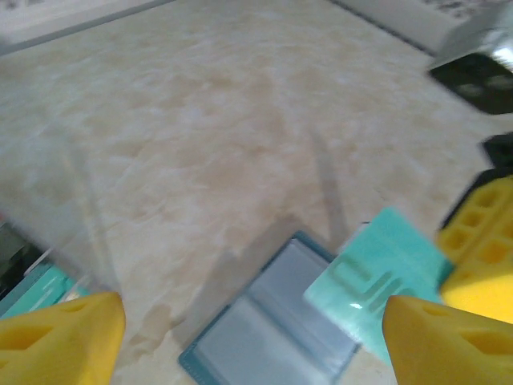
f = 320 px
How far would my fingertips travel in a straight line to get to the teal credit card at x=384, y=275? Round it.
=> 3in
